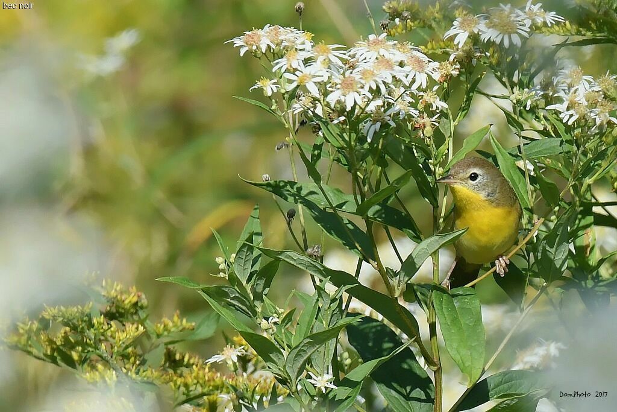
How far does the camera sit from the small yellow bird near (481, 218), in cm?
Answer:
62.3 cm
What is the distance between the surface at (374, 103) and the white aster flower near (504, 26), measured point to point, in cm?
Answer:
8.9 cm
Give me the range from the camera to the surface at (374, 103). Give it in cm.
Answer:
48.9 cm
